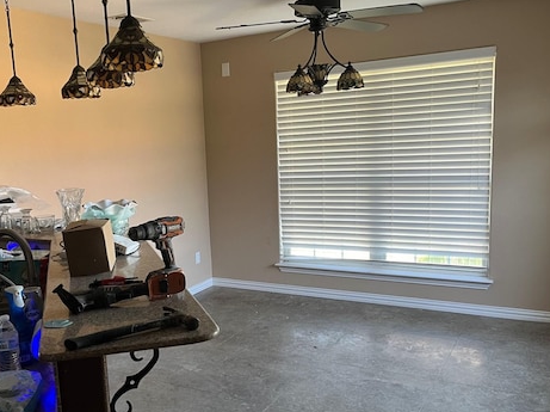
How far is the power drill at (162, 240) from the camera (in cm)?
209.0
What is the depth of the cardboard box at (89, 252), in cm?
204.5
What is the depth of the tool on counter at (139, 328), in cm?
142.7
